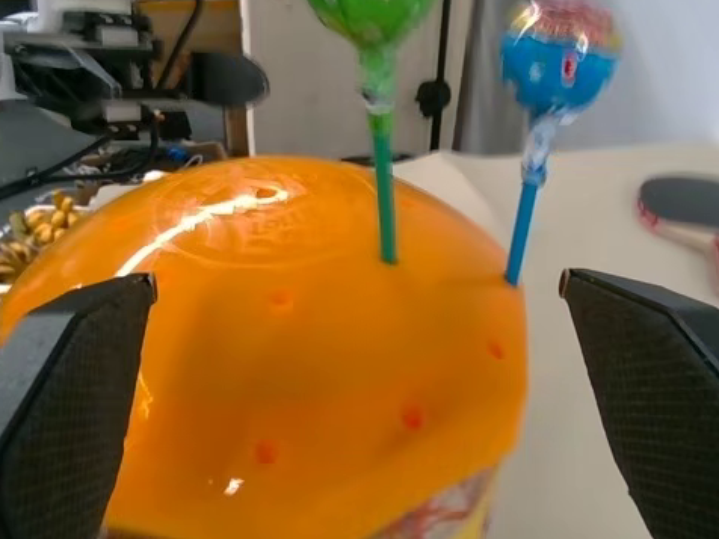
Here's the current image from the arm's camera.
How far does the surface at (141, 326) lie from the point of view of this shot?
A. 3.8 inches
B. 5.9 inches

A.

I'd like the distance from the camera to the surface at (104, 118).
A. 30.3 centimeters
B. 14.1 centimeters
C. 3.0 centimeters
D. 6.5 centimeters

A.

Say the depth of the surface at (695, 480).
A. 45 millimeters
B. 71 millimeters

B.

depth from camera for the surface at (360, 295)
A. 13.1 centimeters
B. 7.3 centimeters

A.

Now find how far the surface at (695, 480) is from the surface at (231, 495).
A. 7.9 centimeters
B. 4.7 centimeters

A.

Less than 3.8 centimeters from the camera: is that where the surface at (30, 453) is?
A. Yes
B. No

B.

